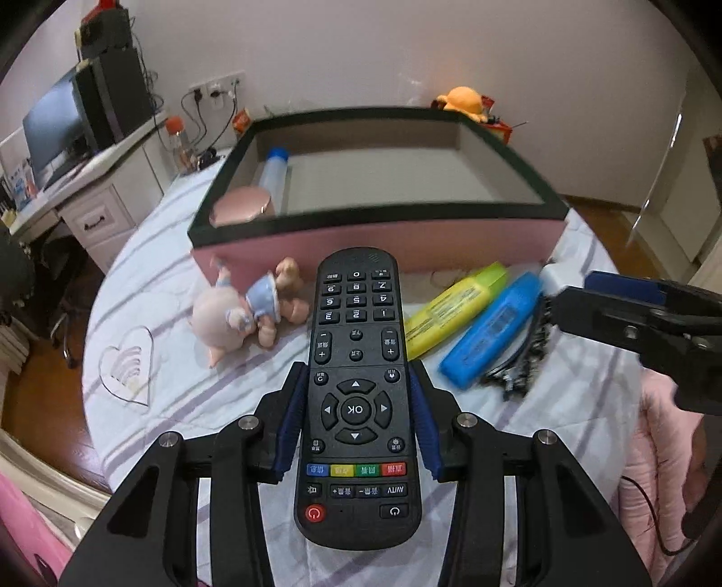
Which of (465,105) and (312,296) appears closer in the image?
(312,296)

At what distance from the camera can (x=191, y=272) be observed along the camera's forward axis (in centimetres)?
20.2

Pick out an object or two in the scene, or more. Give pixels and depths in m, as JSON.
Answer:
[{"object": "pink box", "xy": [384, 244], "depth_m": 0.174}, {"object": "remote", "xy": [357, 398], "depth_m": 0.104}]

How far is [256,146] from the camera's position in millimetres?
296

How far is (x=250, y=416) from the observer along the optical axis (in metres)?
0.078

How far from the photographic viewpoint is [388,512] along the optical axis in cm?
7.3

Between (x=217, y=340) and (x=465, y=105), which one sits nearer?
(x=217, y=340)

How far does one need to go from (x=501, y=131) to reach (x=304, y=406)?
4.052 ft

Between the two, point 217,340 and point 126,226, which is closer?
point 217,340

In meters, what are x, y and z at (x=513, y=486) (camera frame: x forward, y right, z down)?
(0.103, 0.084, 0.100)

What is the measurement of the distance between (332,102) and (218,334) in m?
1.130

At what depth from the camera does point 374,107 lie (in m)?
0.292

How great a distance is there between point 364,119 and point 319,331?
0.296 meters

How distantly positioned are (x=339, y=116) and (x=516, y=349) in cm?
32.0

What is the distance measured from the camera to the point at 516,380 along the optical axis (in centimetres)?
13.5

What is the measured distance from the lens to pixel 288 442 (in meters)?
0.077

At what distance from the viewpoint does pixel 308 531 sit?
69 mm

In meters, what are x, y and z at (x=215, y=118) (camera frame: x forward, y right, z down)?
(0.873, -0.579, -0.742)
